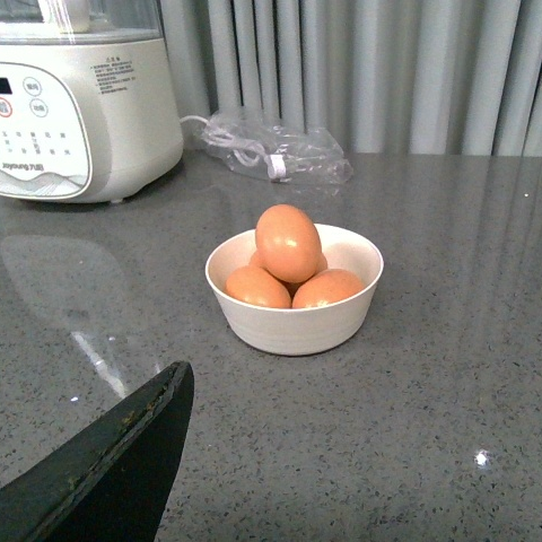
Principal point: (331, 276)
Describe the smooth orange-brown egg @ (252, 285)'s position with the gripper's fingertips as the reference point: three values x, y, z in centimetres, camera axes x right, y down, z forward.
(-5.8, -1.7, 18.8)
